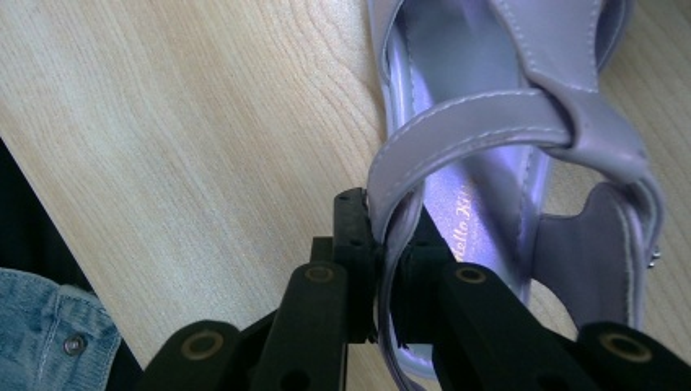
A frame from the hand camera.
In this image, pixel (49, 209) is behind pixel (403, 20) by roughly 2.3 centimeters.
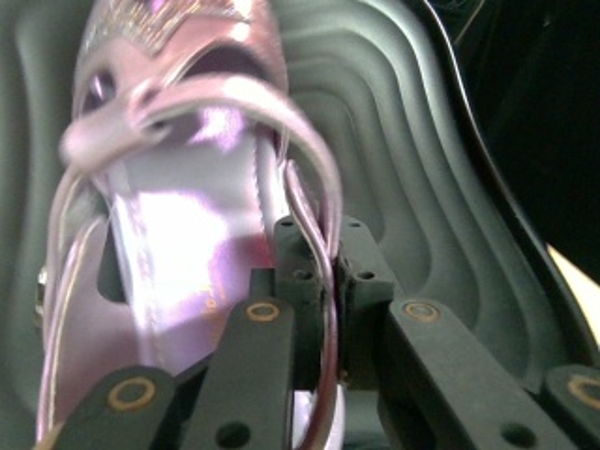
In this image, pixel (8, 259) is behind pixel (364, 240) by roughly 2.7 centimeters.
